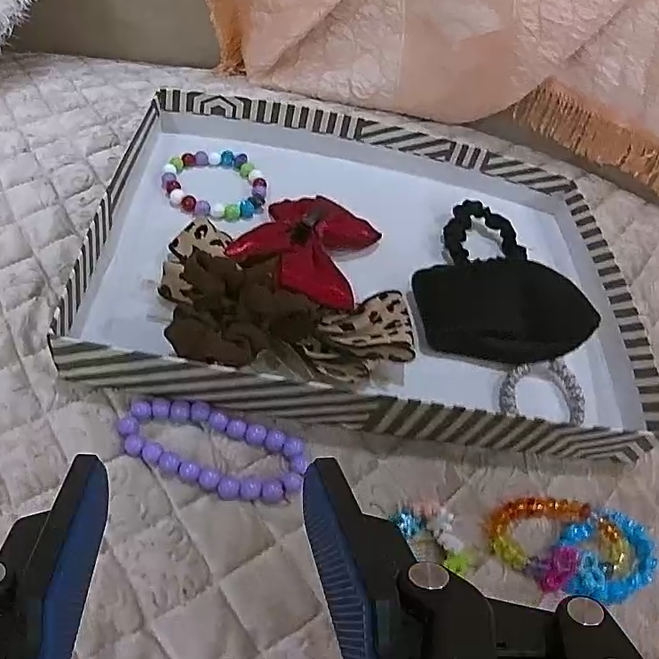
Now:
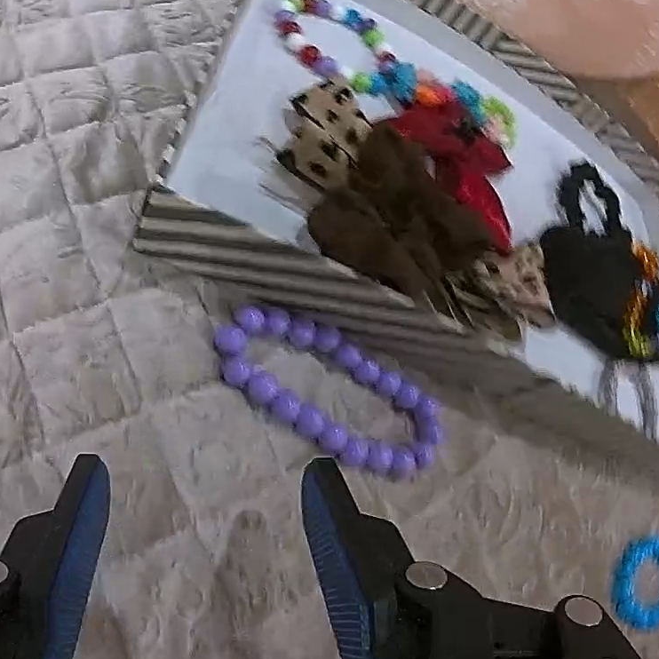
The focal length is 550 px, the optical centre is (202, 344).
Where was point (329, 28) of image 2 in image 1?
[208, 174]
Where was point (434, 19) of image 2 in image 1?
[301, 132]
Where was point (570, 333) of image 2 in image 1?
[453, 357]
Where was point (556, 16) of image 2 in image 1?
[429, 77]
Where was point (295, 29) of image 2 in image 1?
[175, 186]
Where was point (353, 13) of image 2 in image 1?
[227, 154]
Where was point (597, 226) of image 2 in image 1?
[490, 253]
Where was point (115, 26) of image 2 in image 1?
[44, 222]
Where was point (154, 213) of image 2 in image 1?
[55, 352]
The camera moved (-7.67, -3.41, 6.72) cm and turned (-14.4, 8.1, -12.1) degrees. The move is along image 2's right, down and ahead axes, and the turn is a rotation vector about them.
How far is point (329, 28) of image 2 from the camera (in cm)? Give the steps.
Match in image 1: (208, 174)
Lens distortion: too large to triangulate
Depth by eye ≈ 25.0 cm
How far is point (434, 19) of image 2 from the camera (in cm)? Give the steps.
Match in image 1: (301, 132)
Lens distortion: too large to triangulate
Depth by eye ≈ 26.5 cm
